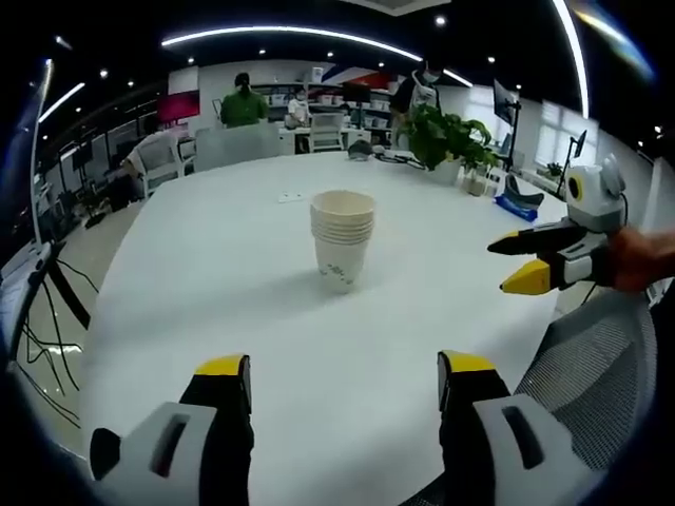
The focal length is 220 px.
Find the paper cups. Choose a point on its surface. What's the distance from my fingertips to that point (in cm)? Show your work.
Where the fingertips would meet: pixel (339, 340), depth ~ 12.4 cm
Paper cups: pixel (341, 237), depth ~ 23.8 cm
Forward = object depth - fingertip depth = 23.8 - 12.4 = 11.4 cm
Right of the fingertips ~ -0.1 cm
Down from the fingertips ~ -6.8 cm
Distance = sqrt(forward**2 + right**2 + down**2) = sqrt(11.4**2 + (-0.1)**2 + (-6.8)**2) = 13.3 cm
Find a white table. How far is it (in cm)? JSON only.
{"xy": [211, 316], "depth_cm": 24.8}
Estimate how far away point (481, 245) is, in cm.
42.6
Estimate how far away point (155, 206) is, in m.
0.560
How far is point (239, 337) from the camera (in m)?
0.229
